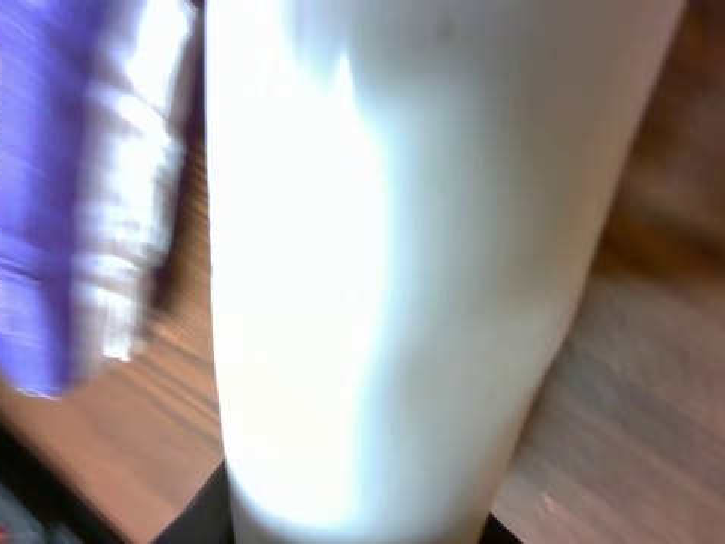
<question>What's the z-distance of pixel (576, 357) from the camera in millimeters? Leave out the unit.</question>
<answer>114</answer>
<question>Determine the additional camera distance of pixel (11, 482) over pixel (588, 502). I need it in millimeters. Leave out the unit.</question>
<answer>177</answer>
<question>In this picture, how far from the camera is pixel (56, 38) in millimeters? Leave out the unit.</question>
<answer>84</answer>
<question>What distance separates pixel (651, 319) from the camera in millimeters? Leave out the unit.</question>
<answer>103</answer>
<question>What's the distance from my viewpoint to pixel (61, 299) in millimeters? Leave out the unit.</question>
<answer>124</answer>
<question>At what distance from the camera does pixel (642, 351) appear in millimeters? Leave out the unit.</question>
<answer>106</answer>
